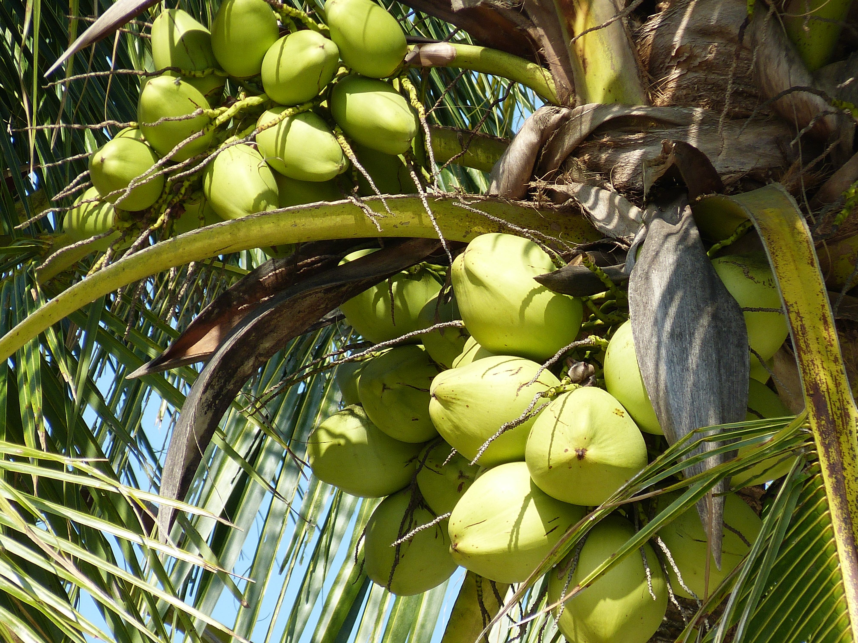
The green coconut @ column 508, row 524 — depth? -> Its depth is about 6.6 ft.
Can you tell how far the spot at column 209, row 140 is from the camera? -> It's 7.9 ft away.
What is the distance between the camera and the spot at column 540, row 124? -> I'd estimate 8.0 ft.
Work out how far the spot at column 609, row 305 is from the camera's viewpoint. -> I'd say 7.2 ft.
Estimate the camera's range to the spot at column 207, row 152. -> The spot at column 207, row 152 sits about 7.9 ft away.
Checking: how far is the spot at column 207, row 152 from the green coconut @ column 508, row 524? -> It's about 3.1 ft.
